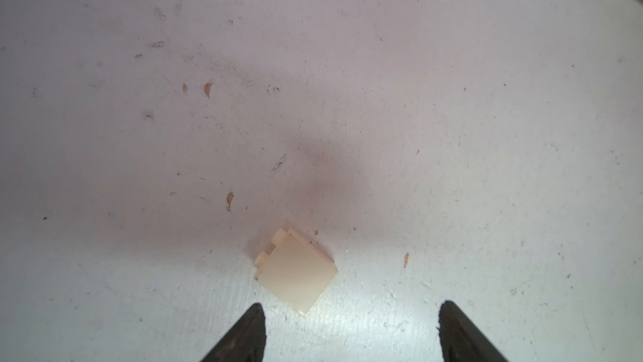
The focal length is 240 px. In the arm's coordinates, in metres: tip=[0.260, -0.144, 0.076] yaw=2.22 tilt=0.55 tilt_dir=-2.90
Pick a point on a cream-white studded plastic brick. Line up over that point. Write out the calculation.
Cream-white studded plastic brick: pixel (295, 272)
Spot straight below the gripper: (325, 269)
Offset right in the image ≈ -0.019 m
Offset up in the image ≈ 0.002 m
Image right, in the arm's axes = (cos(yaw), sin(yaw)) = (cos(2.22), sin(2.22)) = (-0.605, 0.797)
Image up, in the arm's axes = (-sin(yaw), cos(yaw)) = (-0.797, -0.605)
Move = offset right × image right + offset up × image up = -0.019 × (-0.605, 0.797) + 0.002 × (-0.797, -0.605) = (0.010, -0.016) m
Goal = tip + move = (0.260, -0.144) + (0.010, -0.016) = (0.270, -0.160) m
Distance to move = √(0.010² + (-0.016)²) = 0.019 m
Lined up before moving (within 0.02 m)? 0.019 < 0.02, so yes
